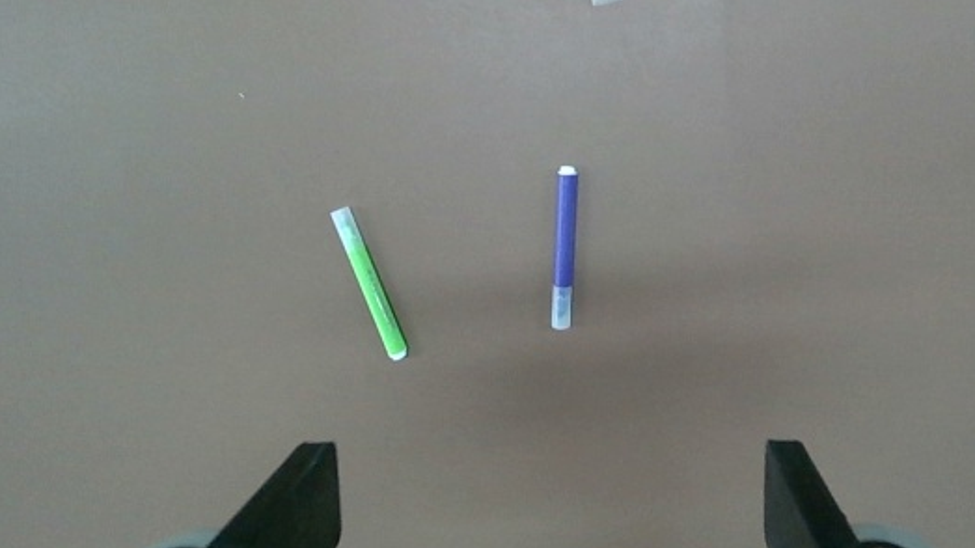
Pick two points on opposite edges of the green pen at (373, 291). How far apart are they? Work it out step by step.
Actual span ≈ 13.1 cm
Opposite edges: (339, 209), (401, 358)
Apparent span = √((401 − 339)² + (358 − 209)²) = 161 px
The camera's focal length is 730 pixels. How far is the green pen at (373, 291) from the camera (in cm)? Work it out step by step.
Depth = focal length × actual span / apparent span = 730 × 13.1 / 161 = 59.4 cm
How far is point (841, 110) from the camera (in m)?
0.57
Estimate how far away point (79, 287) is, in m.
0.59
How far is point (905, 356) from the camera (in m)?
0.59
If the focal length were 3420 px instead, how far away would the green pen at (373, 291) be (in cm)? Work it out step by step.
Depth = focal length × actual span / apparent span = 3420 × 13.1 / 161 = 278.3 cm
